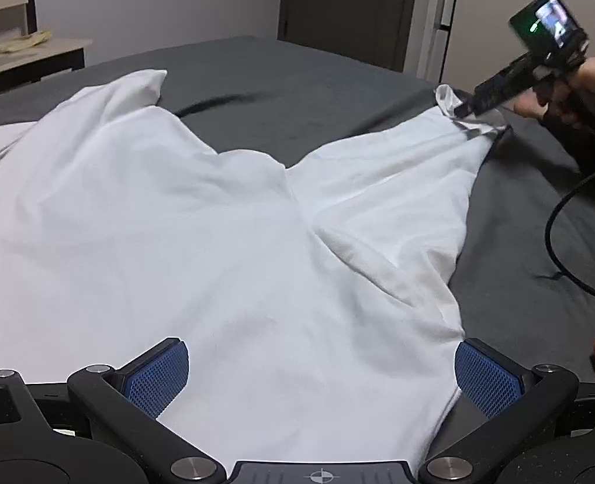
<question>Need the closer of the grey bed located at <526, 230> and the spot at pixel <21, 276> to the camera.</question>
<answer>the spot at pixel <21, 276></answer>
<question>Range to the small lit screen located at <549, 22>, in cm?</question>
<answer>approximately 31.3 cm</answer>
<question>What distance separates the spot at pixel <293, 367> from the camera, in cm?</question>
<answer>approximately 20.4 cm</answer>
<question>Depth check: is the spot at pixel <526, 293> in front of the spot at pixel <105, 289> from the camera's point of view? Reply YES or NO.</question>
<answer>NO</answer>
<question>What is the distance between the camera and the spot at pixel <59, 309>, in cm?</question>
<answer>approximately 21.9 cm</answer>
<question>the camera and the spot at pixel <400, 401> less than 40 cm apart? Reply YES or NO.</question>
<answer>YES</answer>
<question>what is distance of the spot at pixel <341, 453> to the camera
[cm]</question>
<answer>approximately 16.7 cm</answer>
